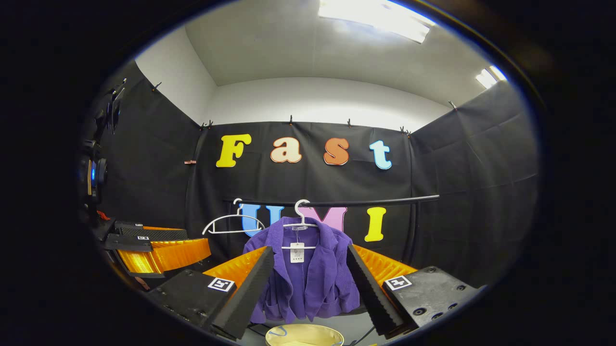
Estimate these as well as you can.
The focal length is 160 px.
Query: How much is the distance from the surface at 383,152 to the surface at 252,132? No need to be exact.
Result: It comes to 1046 millimeters.
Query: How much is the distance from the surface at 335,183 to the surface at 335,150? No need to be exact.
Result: It comes to 281 millimeters.
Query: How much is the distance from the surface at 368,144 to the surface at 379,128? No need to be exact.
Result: It comes to 278 millimeters.
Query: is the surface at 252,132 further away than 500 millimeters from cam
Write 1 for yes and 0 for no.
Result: 1
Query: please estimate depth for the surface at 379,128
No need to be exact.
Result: Roughly 1218 millimeters from the viewpoint.
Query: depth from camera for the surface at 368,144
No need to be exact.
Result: I'd estimate 1138 millimeters.
